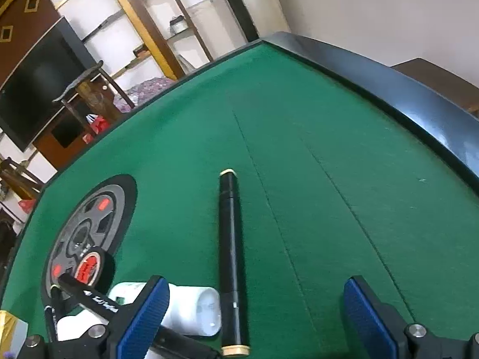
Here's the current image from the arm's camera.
> How far should the jaws open to grab the black pen? Reply in plain English.
To grasp the black pen, the gripper must open about 1.6 cm.
> What distance separates the white bottles from the camera? Reply in plain English.
The camera depth at the white bottles is 12.0 cm.
> From the camera, how far is the tape? Reply in plain English.
Measured from the camera, the tape is 20.4 cm away.
> Depth reading at the disc? Reply in plain English.
The camera sees the disc at a depth of 28.2 cm.
